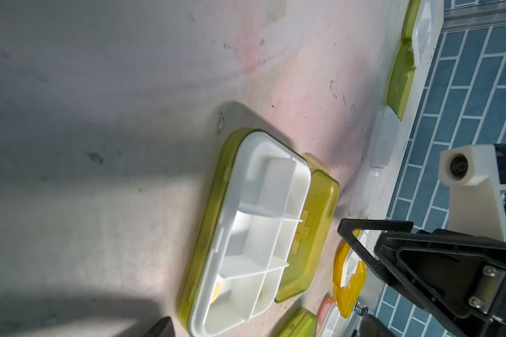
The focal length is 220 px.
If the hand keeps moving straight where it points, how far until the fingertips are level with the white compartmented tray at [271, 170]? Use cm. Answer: 4.3 centimeters
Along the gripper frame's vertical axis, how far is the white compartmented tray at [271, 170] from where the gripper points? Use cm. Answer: up 4.8 centimeters
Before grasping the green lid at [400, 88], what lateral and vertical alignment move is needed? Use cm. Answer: right 18.3 centimeters, then up 7.7 centimeters
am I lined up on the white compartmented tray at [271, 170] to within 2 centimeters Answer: no
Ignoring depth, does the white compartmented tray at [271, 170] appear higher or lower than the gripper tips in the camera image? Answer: higher
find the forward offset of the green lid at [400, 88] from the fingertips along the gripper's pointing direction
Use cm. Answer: 26.5 centimeters
